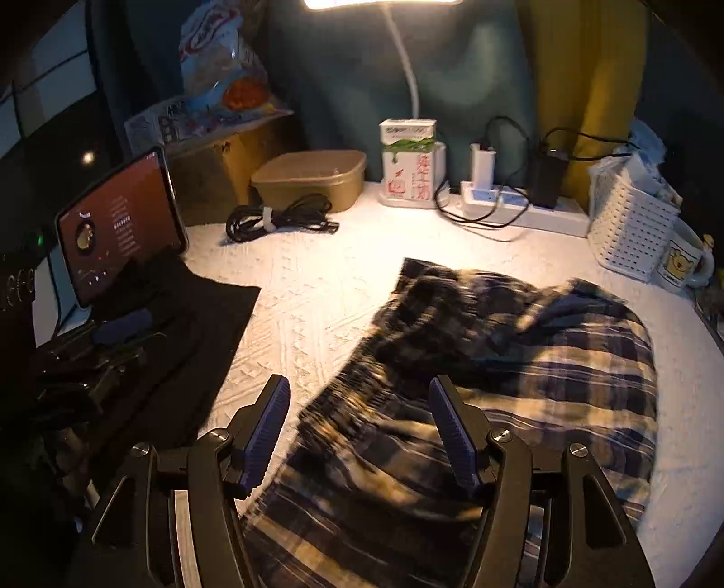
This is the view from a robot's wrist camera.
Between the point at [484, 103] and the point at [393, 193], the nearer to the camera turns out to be the point at [484, 103].
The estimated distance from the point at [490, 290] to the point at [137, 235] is 44 cm.
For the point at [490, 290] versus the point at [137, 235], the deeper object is the point at [137, 235].
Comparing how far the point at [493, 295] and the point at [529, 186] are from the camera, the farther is the point at [529, 186].
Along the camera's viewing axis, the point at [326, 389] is 16 cm out.
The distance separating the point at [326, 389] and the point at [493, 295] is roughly 12 cm.
